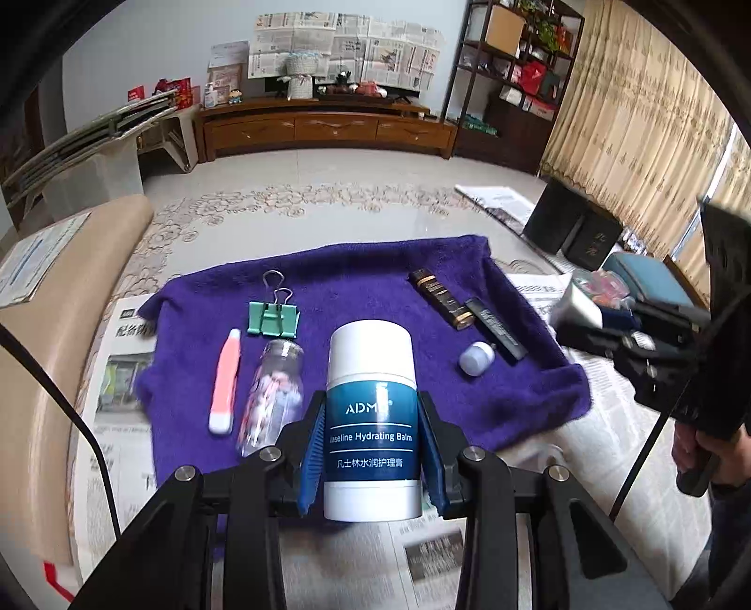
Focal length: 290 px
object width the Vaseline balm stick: 3 centimeters
